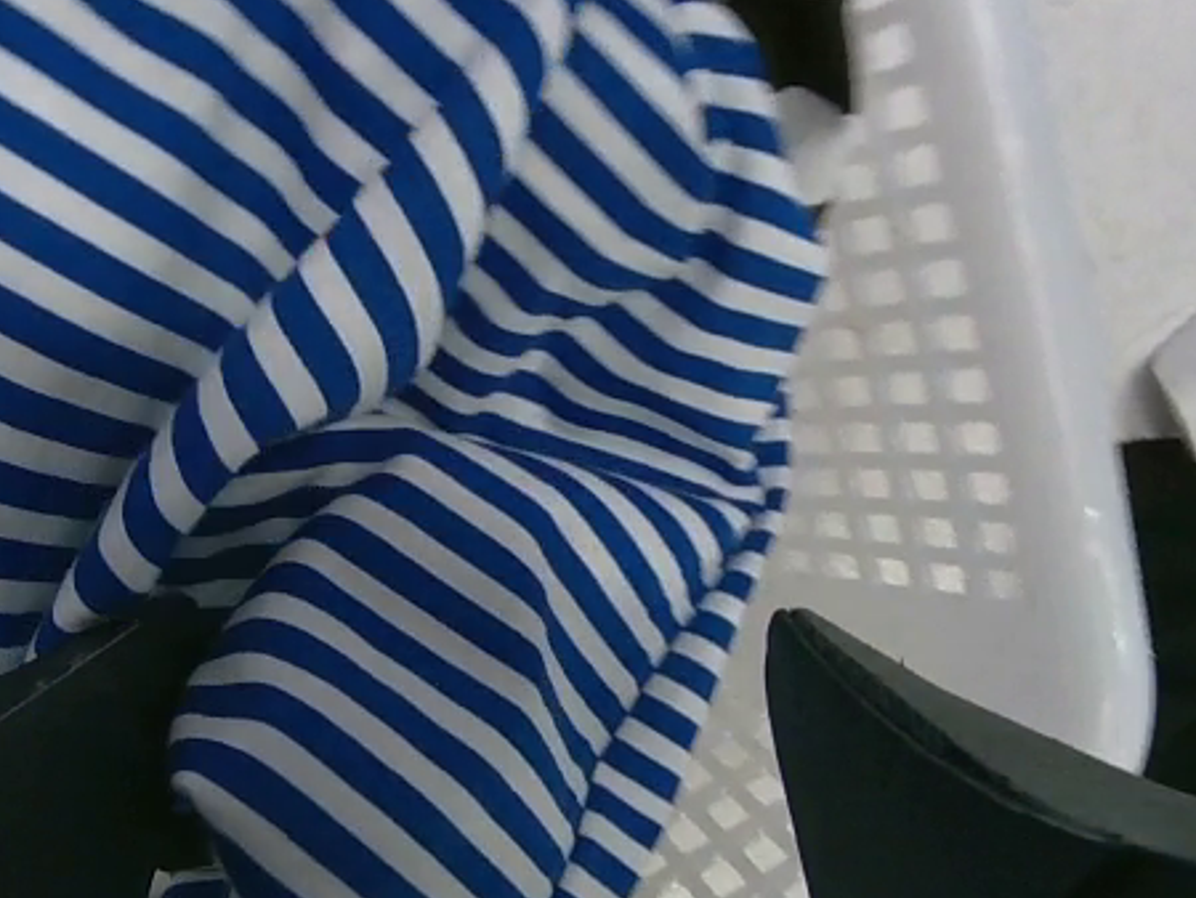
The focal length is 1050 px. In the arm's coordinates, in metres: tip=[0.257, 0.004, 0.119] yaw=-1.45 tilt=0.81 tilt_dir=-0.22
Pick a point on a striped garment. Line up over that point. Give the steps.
Striped garment: at (299, 243)
Going straight down, the gripper lands at: (480, 626)
Offset right in the picture ~ -0.026 m
Offset up in the picture ~ 0.051 m
Picture right, in the arm's axes = (cos(yaw), sin(yaw)) = (cos(-1.45), sin(-1.45)) = (0.121, -0.993)
Picture up, in the arm's axes = (-sin(yaw), cos(yaw)) = (0.993, 0.121)
Move = offset right * picture right + offset up * picture up = -0.026 * (0.121, -0.993) + 0.051 * (0.993, 0.121) = (0.047, 0.032) m
New position = tip + move = (0.257, 0.004) + (0.047, 0.032) = (0.304, 0.036) m
Length of the move = sqrt(0.047**2 + 0.032**2) = 0.057 m
Lined up before the move (within 0.02 m)? 0.057 >= 0.02, so no
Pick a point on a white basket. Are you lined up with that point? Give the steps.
White basket: at (960, 522)
Going straight down, the gripper lands at: (480, 626)
Offset right in the picture ~ 0.109 m
Offset up in the picture ~ 0.006 m
Picture right, in the arm's axes = (cos(yaw), sin(yaw)) = (cos(-1.45), sin(-1.45)) = (0.121, -0.993)
Picture up, in the arm's axes = (-sin(yaw), cos(yaw)) = (0.993, 0.121)
Move = offset right * picture right + offset up * picture up = 0.109 * (0.121, -0.993) + 0.006 * (0.993, 0.121) = (0.019, -0.108) m
New position = tip + move = (0.257, 0.004) + (0.019, -0.108) = (0.276, -0.104) m
Length of the move = sqrt(0.019**2 + (-0.108)**2) = 0.110 m
Lined up (within 0.02 m)? 0.110 >= 0.02, so no
